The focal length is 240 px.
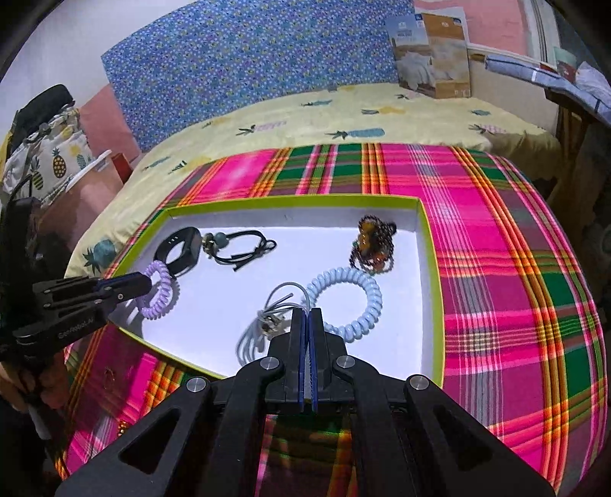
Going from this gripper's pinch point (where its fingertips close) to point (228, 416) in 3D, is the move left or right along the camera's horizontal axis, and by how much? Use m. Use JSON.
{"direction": "left", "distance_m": 0.022}

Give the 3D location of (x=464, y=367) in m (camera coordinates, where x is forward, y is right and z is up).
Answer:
(0.106, 0.097, -0.067)

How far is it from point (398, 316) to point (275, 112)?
111.2cm

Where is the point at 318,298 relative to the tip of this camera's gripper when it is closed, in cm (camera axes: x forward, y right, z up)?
(3.2, 0.9, 0.8)

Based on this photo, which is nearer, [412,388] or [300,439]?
[412,388]

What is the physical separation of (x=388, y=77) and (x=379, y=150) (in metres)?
1.343

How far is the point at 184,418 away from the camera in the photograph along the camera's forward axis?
0.163ft

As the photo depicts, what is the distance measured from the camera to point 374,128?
59.0 cm

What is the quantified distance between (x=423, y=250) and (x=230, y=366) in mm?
154

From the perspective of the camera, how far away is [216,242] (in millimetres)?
213

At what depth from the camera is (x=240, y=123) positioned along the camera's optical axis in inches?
36.31

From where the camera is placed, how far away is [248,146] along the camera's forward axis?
0.655 metres

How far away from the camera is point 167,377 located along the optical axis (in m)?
0.137

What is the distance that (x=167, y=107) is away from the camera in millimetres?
1010

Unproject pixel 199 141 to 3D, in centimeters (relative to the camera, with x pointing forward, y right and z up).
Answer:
(87.4, -45.9, 50.6)

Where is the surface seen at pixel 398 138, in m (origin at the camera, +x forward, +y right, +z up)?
(0.510, 0.240, 0.300)

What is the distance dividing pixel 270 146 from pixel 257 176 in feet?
1.131

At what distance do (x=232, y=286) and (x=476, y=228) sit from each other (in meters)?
0.224

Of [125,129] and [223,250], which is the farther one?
[125,129]

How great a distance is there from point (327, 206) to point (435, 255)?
0.100 m

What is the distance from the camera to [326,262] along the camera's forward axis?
0.182 m

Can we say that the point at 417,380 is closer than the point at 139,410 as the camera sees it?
Yes

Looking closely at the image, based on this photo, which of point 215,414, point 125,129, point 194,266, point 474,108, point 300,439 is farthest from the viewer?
point 125,129

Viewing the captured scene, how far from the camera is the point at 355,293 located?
0.519 ft

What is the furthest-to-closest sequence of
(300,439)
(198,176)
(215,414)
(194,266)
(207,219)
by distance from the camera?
1. (198,176)
2. (207,219)
3. (194,266)
4. (300,439)
5. (215,414)

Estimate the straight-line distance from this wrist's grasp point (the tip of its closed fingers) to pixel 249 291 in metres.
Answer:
0.066

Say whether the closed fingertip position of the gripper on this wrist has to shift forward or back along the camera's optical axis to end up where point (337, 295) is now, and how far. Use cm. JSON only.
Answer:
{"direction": "forward", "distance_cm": 3.0}
